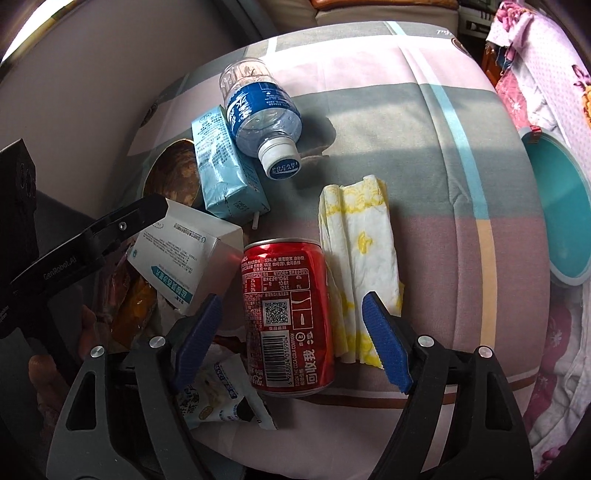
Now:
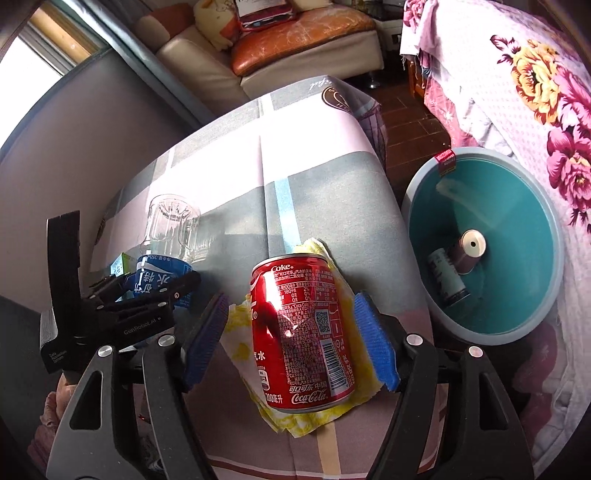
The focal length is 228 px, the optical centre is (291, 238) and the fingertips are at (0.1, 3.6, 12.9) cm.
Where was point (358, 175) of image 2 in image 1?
[499, 108]
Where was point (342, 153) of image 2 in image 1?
[483, 88]
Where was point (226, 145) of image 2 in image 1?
[358, 44]
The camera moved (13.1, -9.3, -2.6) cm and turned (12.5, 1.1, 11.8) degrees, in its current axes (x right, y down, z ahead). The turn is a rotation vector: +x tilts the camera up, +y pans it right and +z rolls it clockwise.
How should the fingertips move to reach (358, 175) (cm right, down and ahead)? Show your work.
In image 1: (499, 108)
Lens distortion: too large to triangulate
Depth ≈ 19.8 cm
Right of the camera ≈ 6.1 cm
Down from the camera ≈ -5.8 cm
From the fingertips = (right, down, depth) − fingertips = (6.1, -5.8, 19.8) − (0.1, 3.6, 12.9) = (6.0, -9.4, 6.9) cm
Between the fingers? no
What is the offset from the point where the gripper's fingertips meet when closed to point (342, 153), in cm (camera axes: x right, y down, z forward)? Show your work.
In image 1: (483, 88)
Lens distortion: too large to triangulate
Depth ≈ 21.4 cm
Right of the camera ≈ 5.1 cm
Down from the camera ≈ -8.5 cm
From the fingertips = (right, down, depth) − fingertips = (5.1, -8.5, 21.4) − (0.1, 3.6, 12.9) = (5.0, -12.1, 8.5) cm
Between the fingers? no
